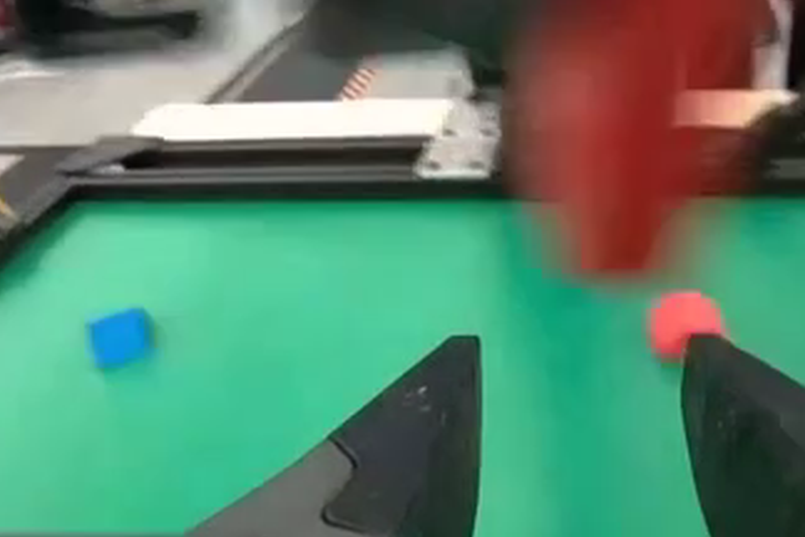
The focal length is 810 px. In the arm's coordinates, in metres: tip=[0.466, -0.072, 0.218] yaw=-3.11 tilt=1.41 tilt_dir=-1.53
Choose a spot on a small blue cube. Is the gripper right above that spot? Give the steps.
Small blue cube: pixel (122, 329)
Where the gripper would land: (582, 387)
Offset right in the picture ≈ -0.245 m
Offset up in the picture ≈ 0.290 m
Picture right, in the arm's axes = (cos(yaw), sin(yaw)) = (cos(-3.11), sin(-3.11)) = (-1.000, -0.032)
Picture up, in the arm's axes = (-sin(yaw), cos(yaw)) = (0.032, -1.000)
Move = offset right × picture right + offset up × picture up = -0.245 × (-1.000, -0.032) + 0.290 × (0.032, -1.000) = (0.254, -0.282) m
New position = tip + move = (0.466, -0.072) + (0.254, -0.282) = (0.720, -0.354) m
Length of the move = √(0.254² + (-0.282)²) = 0.380 m
Lined up (within 0.02 m)? 0.380 ≥ 0.02, so no
